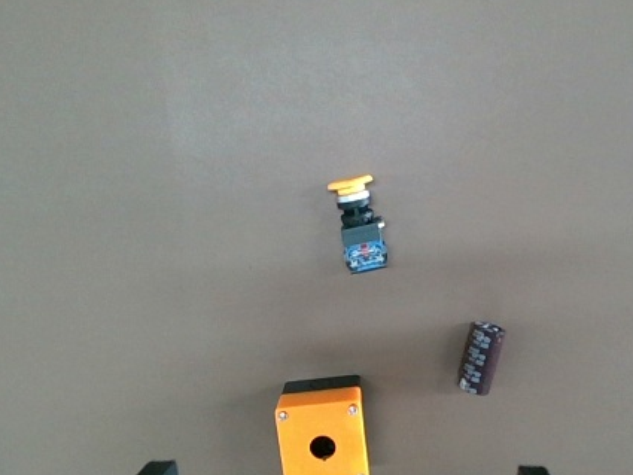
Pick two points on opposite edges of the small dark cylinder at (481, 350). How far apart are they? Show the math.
Physical size ≈ 6.6 cm
Edges: (471, 393), (489, 323)
Apparent size = √((489 − 471)² + (393 − 323)²) = 72 px
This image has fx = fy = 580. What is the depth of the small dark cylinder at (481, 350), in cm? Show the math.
Distance from the camera = focal length × physical size / apparent size = 580 × 6.6 / 72 = 53.2 cm
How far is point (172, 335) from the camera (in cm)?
52.3
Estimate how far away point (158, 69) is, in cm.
48.0
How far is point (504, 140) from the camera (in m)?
0.506
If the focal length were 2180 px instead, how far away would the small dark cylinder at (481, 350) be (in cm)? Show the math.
Distance from the camera = focal length × physical size / apparent size = 2180 × 6.6 / 72 = 199.8 cm
